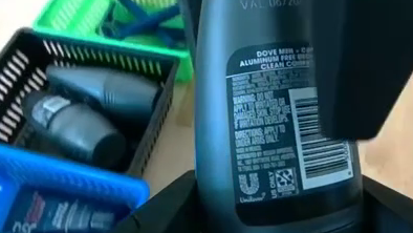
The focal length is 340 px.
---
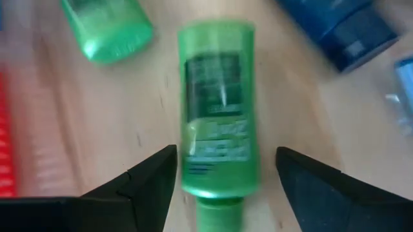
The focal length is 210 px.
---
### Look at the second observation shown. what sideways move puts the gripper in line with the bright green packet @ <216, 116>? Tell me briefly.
Should be 0.7 cm to the left.

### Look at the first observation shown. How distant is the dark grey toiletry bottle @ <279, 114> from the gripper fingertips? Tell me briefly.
3.8 cm.

